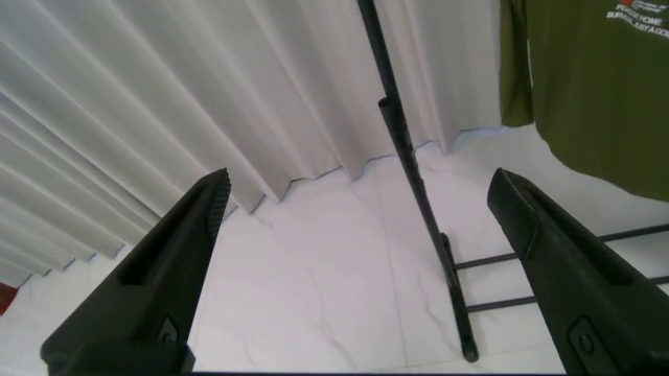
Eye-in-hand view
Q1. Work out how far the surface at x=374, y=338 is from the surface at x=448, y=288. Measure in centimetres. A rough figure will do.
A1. Best guess: 28 cm.

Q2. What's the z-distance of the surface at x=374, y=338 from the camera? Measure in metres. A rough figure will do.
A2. The camera is 1.06 m from the surface at x=374, y=338.

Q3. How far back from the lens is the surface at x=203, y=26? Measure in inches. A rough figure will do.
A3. I'd estimate 41 in.

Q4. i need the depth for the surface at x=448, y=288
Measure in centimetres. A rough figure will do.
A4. 102 cm, roughly.

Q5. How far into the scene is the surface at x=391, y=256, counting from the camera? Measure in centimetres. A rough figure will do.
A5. 123 cm or so.

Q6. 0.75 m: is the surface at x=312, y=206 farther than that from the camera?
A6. yep

